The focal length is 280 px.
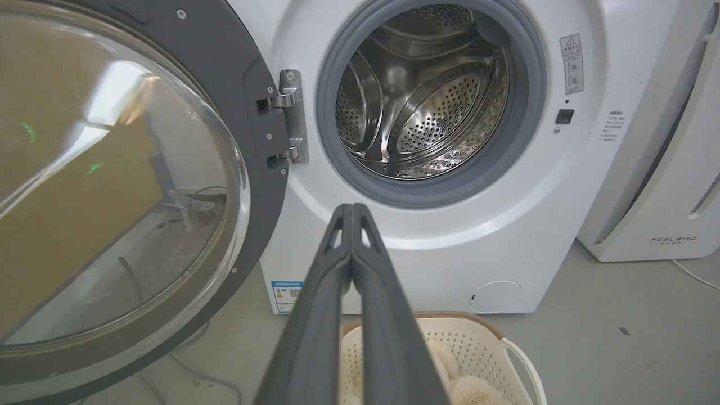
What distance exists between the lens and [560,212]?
18.45 inches

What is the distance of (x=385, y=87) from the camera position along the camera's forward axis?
29.05 inches

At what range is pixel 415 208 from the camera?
493 millimetres

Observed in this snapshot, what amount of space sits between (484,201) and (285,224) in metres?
0.354

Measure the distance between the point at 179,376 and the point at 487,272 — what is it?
660 millimetres

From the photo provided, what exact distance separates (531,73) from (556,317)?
585mm

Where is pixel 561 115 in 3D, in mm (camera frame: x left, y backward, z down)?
(-309, -401, -121)

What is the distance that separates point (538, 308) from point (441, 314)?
1.170ft

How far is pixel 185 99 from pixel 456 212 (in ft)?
1.423

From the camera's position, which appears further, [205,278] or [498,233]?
[498,233]

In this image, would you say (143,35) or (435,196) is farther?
(435,196)

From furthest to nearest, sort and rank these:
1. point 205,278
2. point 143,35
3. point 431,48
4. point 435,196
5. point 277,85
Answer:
point 431,48
point 435,196
point 277,85
point 205,278
point 143,35

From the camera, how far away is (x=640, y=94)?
1.192 ft

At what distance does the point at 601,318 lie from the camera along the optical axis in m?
0.629

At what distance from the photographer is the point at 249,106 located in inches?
12.57

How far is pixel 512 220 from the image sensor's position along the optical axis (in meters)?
0.480

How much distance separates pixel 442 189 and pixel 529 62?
0.736 ft

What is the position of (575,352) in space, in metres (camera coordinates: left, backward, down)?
(-0.473, -0.565, 0.338)

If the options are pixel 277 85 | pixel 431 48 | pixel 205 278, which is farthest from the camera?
pixel 431 48

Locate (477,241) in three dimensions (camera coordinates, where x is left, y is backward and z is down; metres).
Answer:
(-0.224, -0.503, 0.083)

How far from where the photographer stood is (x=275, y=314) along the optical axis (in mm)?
666

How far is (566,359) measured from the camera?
1.815 feet

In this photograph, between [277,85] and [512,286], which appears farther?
[512,286]
